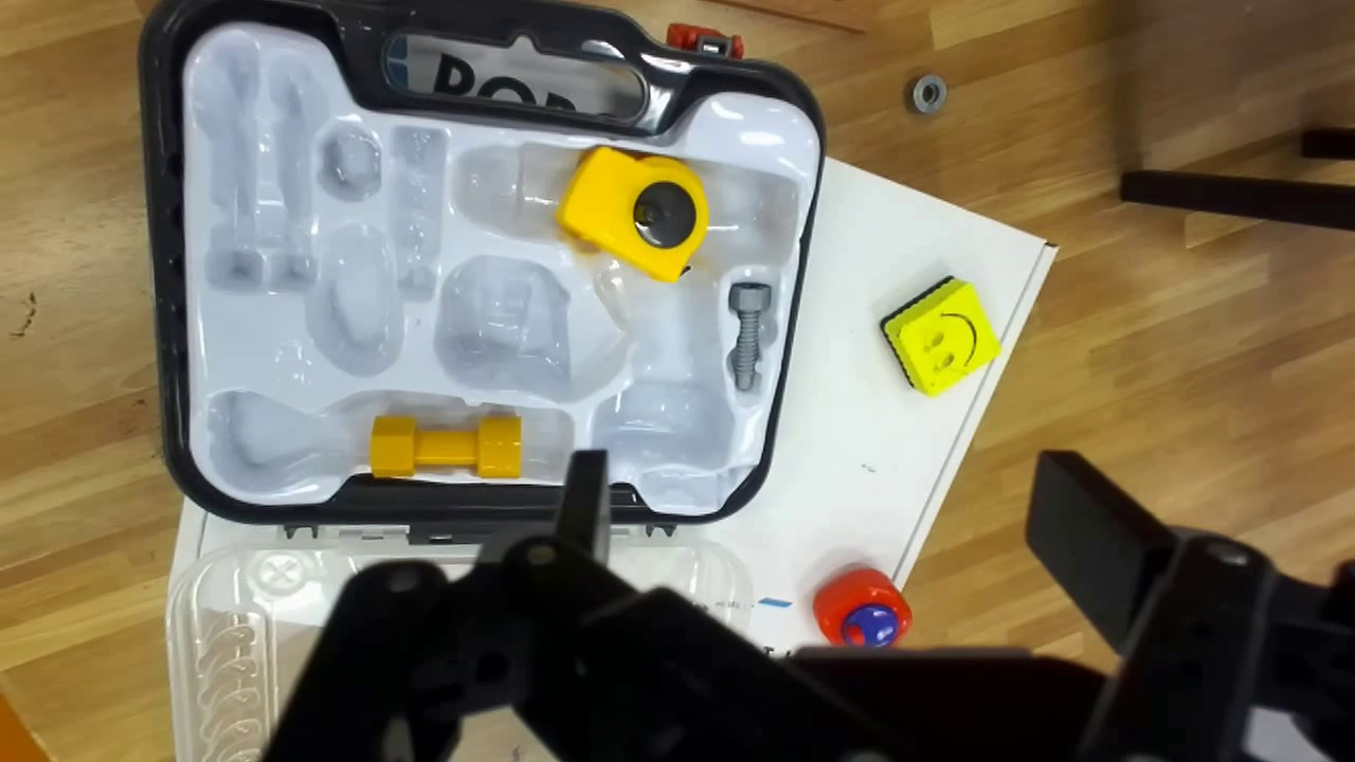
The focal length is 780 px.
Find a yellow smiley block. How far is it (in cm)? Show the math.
Location: (938, 331)
Edge pixels: (900, 363), (982, 310)
Size in pixels = √((982 - 900)² + (363 - 310)²) = 98 px
Real size ≈ 5.4 cm
Depth = focal length · real size / size in pixels = 780 · 5.4 / 98 = 43.0 cm
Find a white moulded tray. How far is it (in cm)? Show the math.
Location: (397, 297)
Edge pixels: (185, 254), (783, 339)
Size in pixels = √((783 - 185)² + (339 - 254)²) = 604 px
Real size ≈ 26.3 cm
Depth = focal length · real size / size in pixels = 780 · 26.3 / 604 = 34.0 cm
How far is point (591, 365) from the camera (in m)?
0.384
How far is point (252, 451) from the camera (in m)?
0.363
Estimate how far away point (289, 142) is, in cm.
32.2
